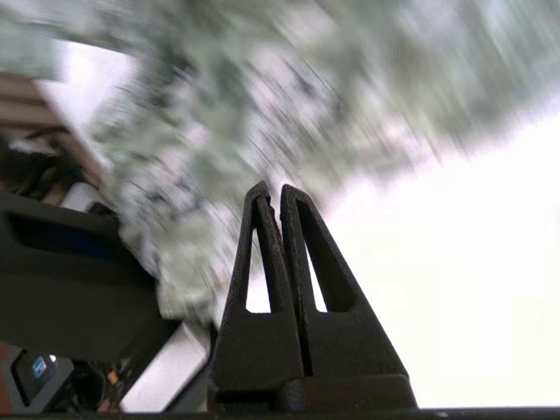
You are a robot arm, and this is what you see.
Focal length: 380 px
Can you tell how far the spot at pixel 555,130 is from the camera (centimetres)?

23.4 cm.

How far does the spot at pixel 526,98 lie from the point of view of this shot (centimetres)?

23.6 cm.

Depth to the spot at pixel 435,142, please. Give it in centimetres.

26.4 cm.

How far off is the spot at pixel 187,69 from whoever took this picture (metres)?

0.408 m.

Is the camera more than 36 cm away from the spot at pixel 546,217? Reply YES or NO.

NO.

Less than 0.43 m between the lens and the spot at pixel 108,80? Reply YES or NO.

NO.

